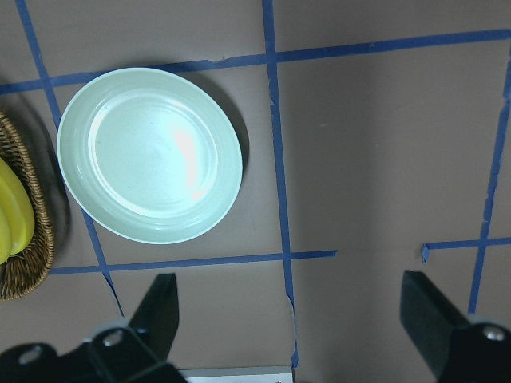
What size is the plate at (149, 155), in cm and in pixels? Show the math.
Real size ≈ 19.5 cm
Opposite edges: (57, 155), (240, 155)
Size in pixels = 240 - 57 = 183 px
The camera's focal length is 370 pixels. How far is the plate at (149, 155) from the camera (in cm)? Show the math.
Distance = focal length · real size / size in pixels = 370 · 19.5 / 183 = 39.4 cm
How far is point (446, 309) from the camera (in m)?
0.114
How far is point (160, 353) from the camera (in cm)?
11.6
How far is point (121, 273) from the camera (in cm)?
48.5
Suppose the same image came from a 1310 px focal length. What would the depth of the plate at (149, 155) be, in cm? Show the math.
Distance = focal length · real size / size in pixels = 1310 · 19.5 / 183 = 139.6 cm
